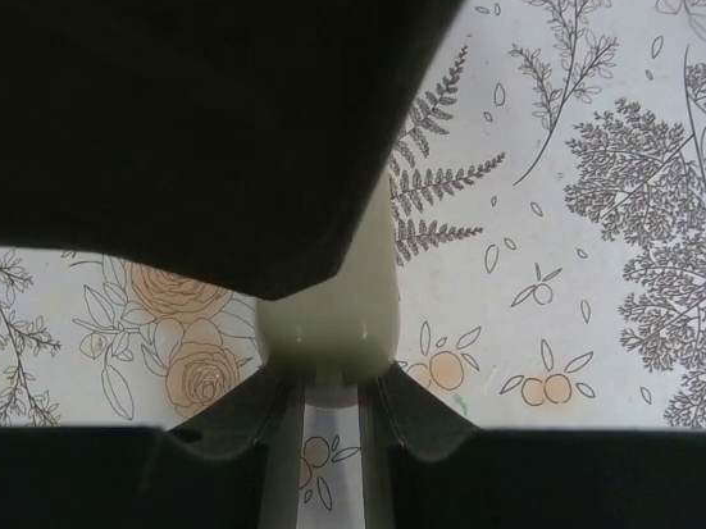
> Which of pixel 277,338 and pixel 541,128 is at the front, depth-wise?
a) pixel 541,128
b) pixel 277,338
b)
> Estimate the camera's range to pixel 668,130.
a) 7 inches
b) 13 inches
a)
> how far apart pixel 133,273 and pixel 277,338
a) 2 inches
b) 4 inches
b)
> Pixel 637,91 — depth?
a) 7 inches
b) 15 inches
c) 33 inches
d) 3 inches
a)
